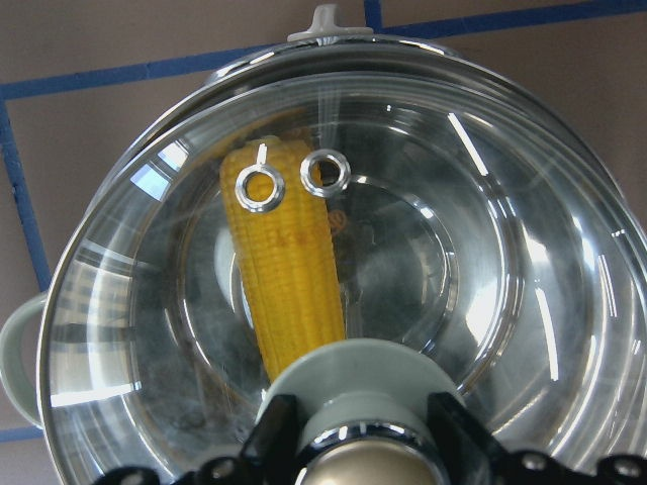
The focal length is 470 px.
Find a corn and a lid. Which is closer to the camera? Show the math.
Corn: pixel (284, 245), depth ≈ 21.5 cm
Lid: pixel (351, 187), depth ≈ 24.8 cm
Comparison: 21.5 < 24.8
Answer: corn
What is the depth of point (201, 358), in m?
0.246
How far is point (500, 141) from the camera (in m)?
0.188
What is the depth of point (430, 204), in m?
0.253
